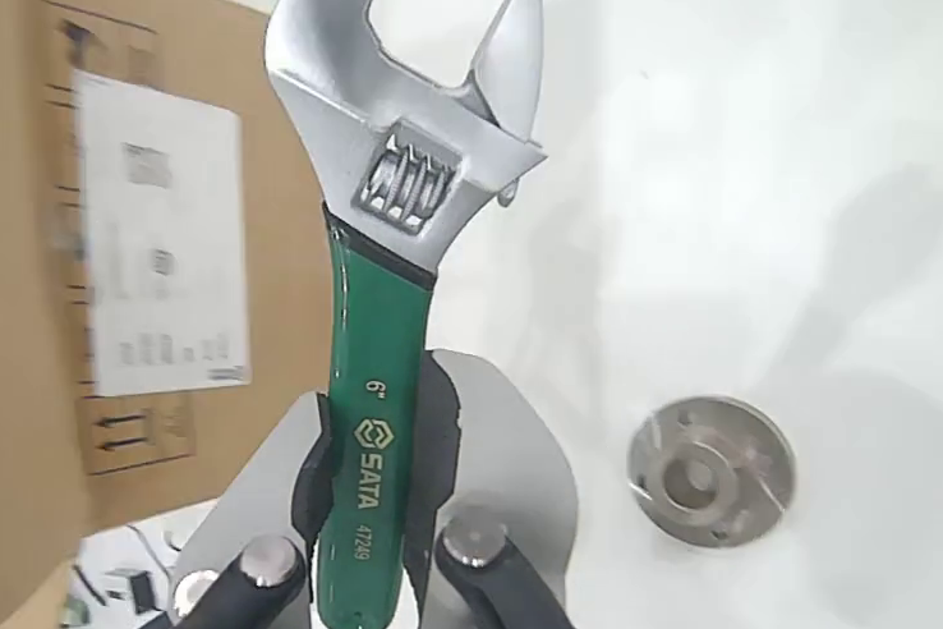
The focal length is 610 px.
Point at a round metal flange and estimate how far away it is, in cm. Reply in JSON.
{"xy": [708, 471], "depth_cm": 20.5}
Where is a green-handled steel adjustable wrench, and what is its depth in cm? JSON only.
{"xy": [404, 133], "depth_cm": 10.4}
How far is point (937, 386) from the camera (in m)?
0.170
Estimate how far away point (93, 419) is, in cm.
25.6
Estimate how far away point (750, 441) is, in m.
0.203
